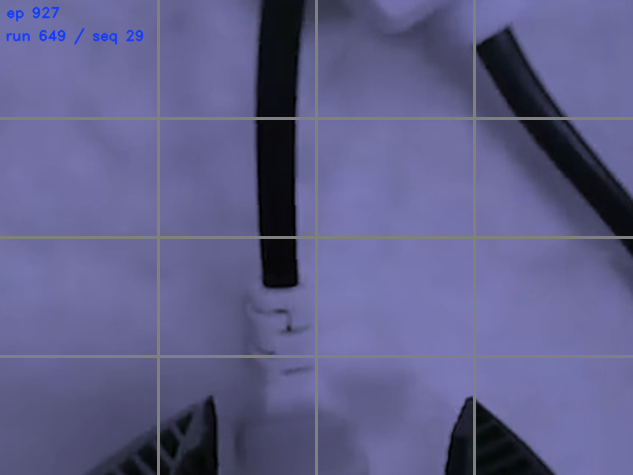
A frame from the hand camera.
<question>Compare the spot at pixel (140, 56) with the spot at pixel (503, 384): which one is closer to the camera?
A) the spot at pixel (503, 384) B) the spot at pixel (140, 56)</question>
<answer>B</answer>
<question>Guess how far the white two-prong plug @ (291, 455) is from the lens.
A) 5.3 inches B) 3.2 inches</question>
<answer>A</answer>
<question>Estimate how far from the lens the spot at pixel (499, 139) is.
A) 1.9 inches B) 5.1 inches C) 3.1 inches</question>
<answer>B</answer>
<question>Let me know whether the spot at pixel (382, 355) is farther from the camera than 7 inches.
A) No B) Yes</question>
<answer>A</answer>
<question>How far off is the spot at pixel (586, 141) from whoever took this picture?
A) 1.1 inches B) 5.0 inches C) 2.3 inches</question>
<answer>B</answer>
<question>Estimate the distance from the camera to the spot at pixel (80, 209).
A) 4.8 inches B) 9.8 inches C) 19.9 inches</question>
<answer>A</answer>
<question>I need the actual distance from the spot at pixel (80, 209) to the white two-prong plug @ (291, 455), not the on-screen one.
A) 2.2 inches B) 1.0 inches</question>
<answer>A</answer>
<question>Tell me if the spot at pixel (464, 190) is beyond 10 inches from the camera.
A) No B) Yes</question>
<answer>A</answer>
